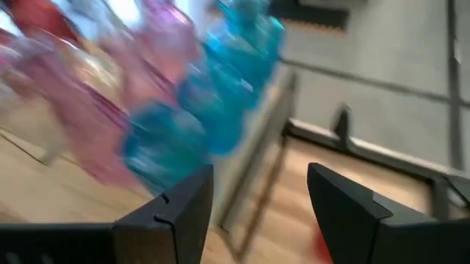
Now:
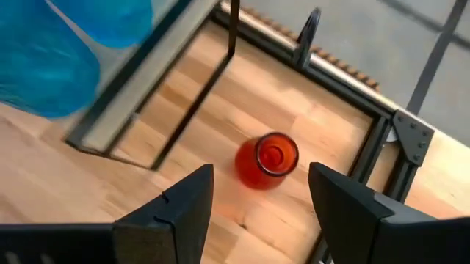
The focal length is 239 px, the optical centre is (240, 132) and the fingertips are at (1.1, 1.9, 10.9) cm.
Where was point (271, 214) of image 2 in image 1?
out of view
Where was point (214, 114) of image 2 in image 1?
[285, 203]
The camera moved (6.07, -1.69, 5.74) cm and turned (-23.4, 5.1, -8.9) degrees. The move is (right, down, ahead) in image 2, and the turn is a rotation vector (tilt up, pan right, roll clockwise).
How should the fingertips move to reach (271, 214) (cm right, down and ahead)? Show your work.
In image 1: out of view, so can't triangulate
Estimated depth ≈ 31.1 cm
Right of the camera = (x - centre x) * depth / focal length = (271 - 240) * 31.1 / 239 = 4.0 cm
Down from the camera = (y - centre y) * depth / focal length = (214 - 132) * 31.1 / 239 = 10.7 cm
From the fingertips = (right, down, depth) - fingertips = (4.0, 10.7, 31.1) - (1.1, 1.9, 10.9) = (2.9, 8.8, 20.2) cm
Between the fingers? no
